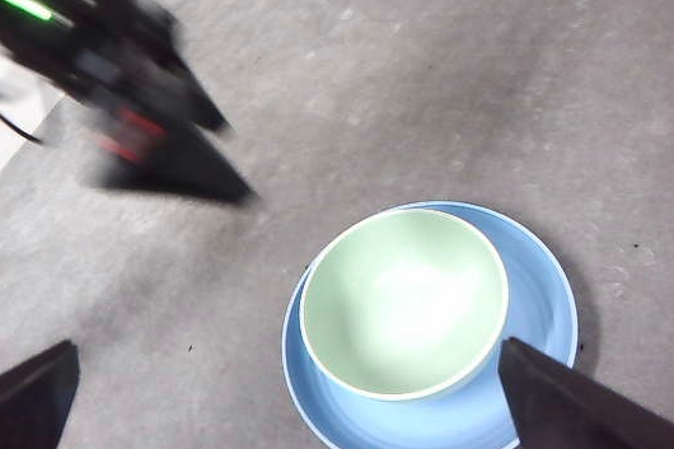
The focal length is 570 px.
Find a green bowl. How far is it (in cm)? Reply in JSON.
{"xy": [403, 298], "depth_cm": 42.6}
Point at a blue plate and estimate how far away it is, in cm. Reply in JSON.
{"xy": [449, 434], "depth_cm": 35.9}
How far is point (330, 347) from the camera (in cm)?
38.8
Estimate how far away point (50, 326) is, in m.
0.578
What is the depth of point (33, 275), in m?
0.638
